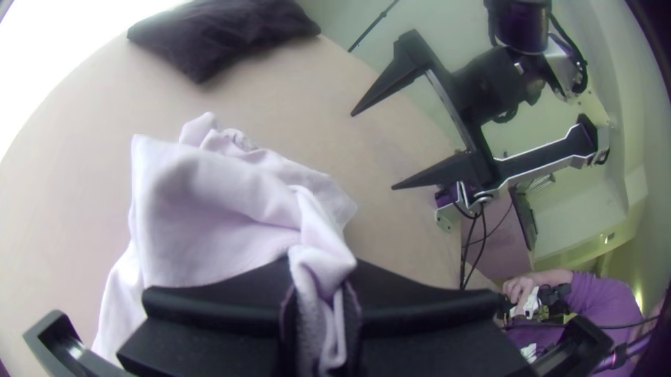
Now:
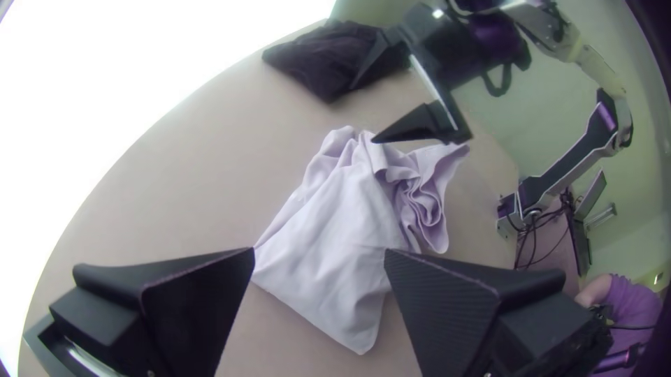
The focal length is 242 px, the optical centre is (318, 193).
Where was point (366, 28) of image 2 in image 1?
out of view
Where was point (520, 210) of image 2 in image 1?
[465, 197]
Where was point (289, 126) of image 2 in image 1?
[142, 122]
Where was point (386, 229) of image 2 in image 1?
hidden
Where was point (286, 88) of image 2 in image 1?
[149, 70]
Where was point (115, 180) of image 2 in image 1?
out of view
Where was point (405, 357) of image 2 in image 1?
out of view
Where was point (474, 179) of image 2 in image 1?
[404, 162]
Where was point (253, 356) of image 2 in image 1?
out of view
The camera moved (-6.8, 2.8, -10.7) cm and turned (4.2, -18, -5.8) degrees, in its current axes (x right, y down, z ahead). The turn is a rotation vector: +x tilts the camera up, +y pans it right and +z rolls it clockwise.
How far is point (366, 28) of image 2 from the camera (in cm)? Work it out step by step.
Same point in image 1: out of view, so can't triangulate
Depth: about 50.9 cm
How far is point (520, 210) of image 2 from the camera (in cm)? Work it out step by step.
Same point in image 1: (465, 197)
Lens distortion: too large to triangulate
Depth: about 39.1 cm
